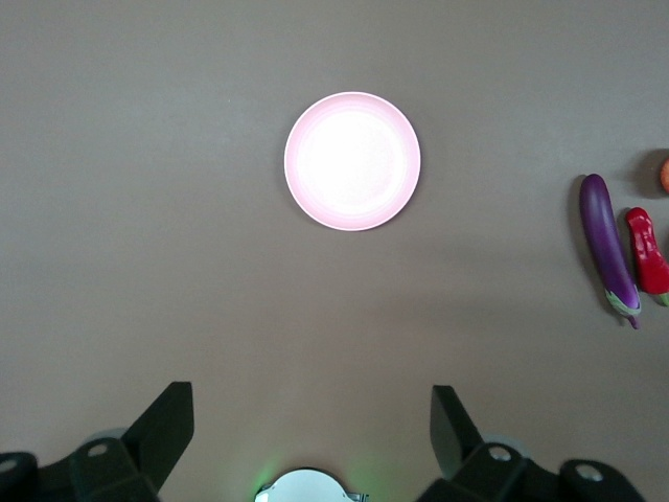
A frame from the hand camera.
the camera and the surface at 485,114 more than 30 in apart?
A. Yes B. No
B. No
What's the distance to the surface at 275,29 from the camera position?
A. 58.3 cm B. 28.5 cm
A. 58.3 cm
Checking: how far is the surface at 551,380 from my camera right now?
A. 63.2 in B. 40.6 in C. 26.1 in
C. 26.1 in
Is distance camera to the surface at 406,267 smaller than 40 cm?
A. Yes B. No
B. No
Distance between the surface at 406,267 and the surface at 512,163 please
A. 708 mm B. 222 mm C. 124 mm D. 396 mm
B. 222 mm
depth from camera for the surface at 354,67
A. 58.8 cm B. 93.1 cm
A. 58.8 cm
